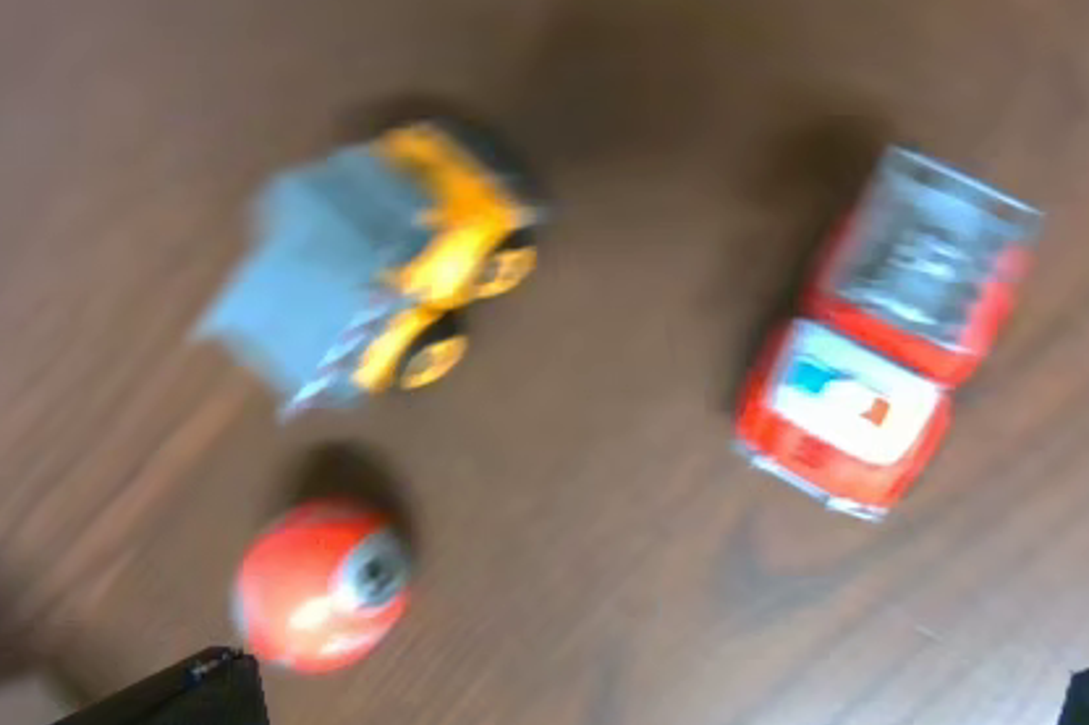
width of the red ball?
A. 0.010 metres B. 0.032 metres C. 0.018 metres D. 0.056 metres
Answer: D
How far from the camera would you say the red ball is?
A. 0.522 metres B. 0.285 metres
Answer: B
